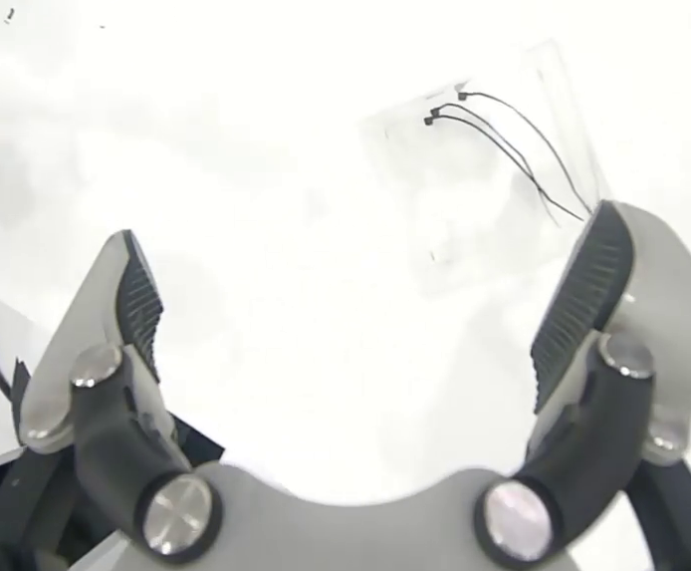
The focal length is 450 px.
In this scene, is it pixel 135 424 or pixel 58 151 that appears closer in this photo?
pixel 135 424

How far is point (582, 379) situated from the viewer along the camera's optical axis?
76 millimetres

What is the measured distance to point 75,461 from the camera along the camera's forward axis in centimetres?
8.4

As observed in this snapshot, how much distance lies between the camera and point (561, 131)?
21.2 cm

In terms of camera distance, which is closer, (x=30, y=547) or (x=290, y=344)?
(x=30, y=547)

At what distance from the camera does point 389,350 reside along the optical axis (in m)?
0.28

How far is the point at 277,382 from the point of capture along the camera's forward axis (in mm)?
311

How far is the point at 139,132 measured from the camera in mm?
280

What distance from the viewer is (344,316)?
0.28m

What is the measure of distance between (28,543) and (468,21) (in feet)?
0.80

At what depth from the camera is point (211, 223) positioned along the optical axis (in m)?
0.29

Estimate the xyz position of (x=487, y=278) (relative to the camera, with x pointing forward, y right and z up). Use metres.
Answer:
(0.248, 0.079, 0.006)

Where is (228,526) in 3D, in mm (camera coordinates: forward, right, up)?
(63, -15, -29)

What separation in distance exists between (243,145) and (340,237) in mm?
82

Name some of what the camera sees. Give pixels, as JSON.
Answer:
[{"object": "clear plastic sheet", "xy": [473, 226]}]

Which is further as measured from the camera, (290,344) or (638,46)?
(290,344)

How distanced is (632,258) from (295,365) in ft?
0.81

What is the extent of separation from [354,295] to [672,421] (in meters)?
0.20
